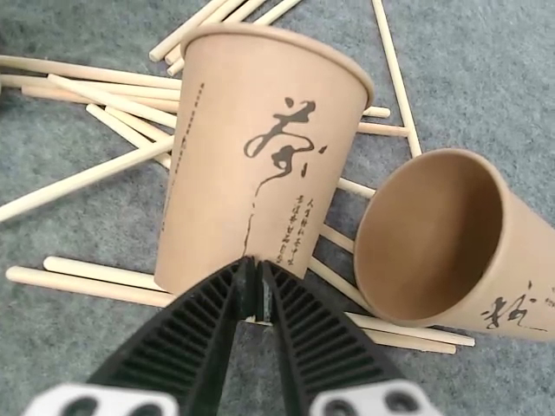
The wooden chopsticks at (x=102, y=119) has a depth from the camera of 171 millimeters.
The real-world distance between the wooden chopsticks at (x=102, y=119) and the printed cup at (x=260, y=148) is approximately 91 millimeters.
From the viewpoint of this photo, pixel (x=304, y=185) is 126 millimeters away.
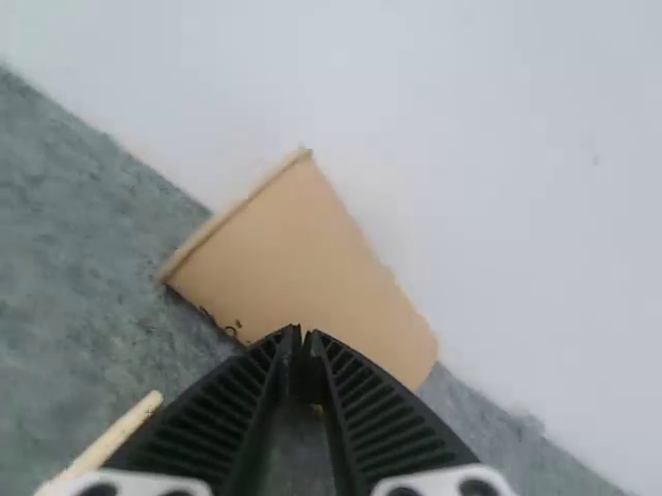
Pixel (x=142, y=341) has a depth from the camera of 157 millimeters.
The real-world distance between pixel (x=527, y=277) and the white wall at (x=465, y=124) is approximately 89 millimeters.
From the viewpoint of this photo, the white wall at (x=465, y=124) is 208 millimeters away.
